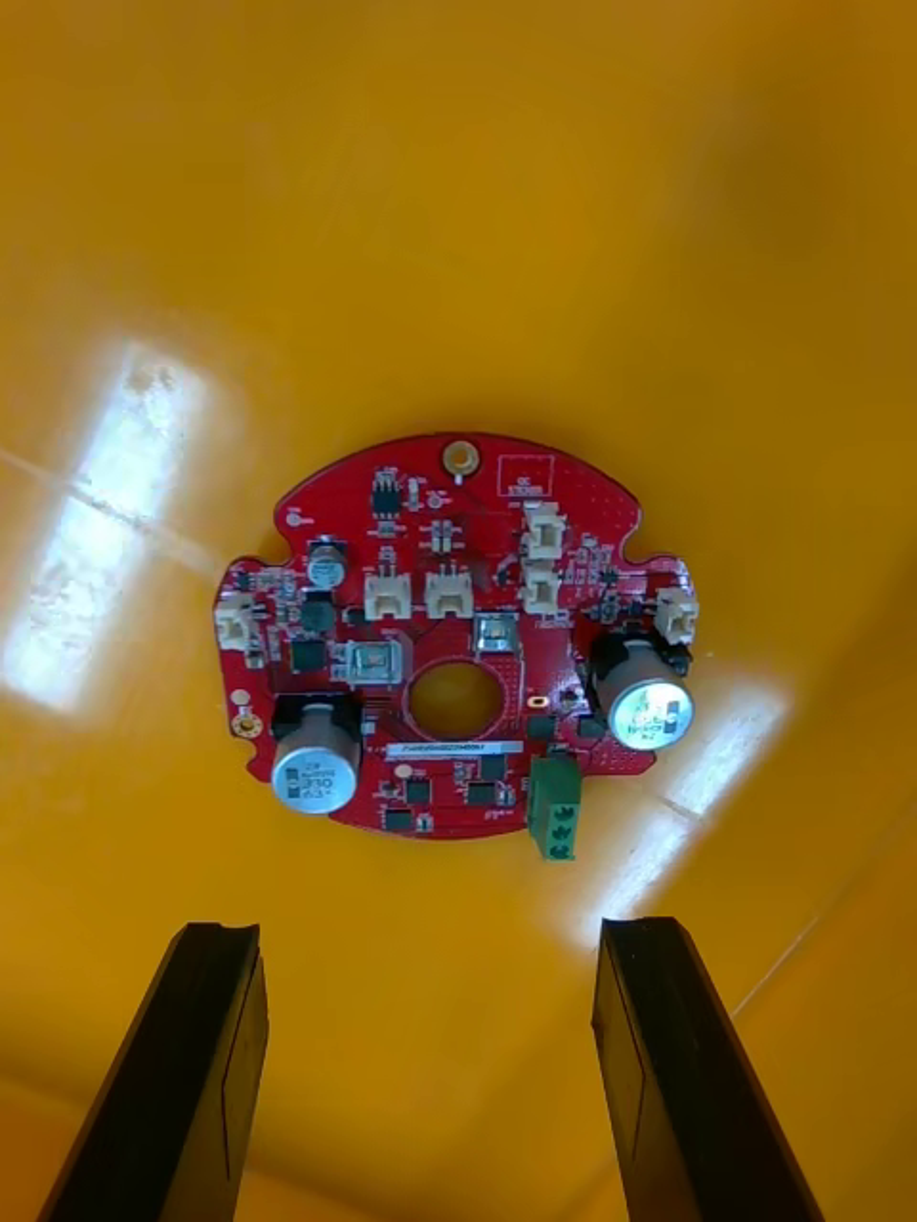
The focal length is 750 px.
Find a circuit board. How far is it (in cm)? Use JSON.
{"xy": [520, 566], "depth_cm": 13.9}
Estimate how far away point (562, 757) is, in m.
0.16
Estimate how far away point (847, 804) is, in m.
0.17
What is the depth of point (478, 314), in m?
0.14
